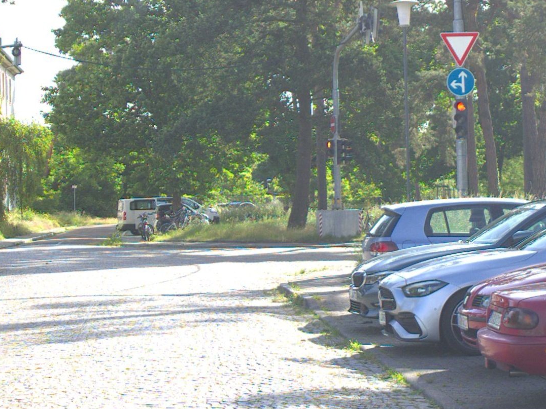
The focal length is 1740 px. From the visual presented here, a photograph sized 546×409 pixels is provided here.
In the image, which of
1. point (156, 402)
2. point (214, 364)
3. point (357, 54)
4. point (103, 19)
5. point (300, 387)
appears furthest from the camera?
point (103, 19)

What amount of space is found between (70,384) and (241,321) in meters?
7.59

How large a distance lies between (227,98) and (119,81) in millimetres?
11650

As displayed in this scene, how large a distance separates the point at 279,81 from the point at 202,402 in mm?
52588

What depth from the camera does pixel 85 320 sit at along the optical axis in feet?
72.9

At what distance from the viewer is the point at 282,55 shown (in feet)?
221

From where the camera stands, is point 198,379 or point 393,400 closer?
point 393,400

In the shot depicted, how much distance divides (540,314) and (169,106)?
64504 millimetres

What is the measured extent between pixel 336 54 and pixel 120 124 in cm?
1843

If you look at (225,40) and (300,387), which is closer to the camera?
(300,387)

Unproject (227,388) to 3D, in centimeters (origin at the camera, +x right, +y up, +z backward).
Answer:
(-37, -148, -1403)

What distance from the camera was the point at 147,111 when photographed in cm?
7671

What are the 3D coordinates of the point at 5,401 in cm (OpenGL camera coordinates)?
(-201, -147, -1300)

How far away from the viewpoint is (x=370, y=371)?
1595 centimetres

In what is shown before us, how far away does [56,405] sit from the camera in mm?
12696

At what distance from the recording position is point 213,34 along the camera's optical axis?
211 ft

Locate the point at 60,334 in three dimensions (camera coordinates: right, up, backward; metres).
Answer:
(-2.41, -1.47, -19.62)

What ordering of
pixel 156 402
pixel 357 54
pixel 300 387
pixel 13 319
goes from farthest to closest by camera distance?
1. pixel 357 54
2. pixel 13 319
3. pixel 300 387
4. pixel 156 402

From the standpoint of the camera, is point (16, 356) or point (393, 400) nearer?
point (393, 400)

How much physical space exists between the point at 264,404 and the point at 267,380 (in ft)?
5.96

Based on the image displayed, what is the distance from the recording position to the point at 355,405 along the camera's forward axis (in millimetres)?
13114

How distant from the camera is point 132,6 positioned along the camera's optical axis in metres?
79.3

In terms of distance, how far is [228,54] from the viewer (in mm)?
66180
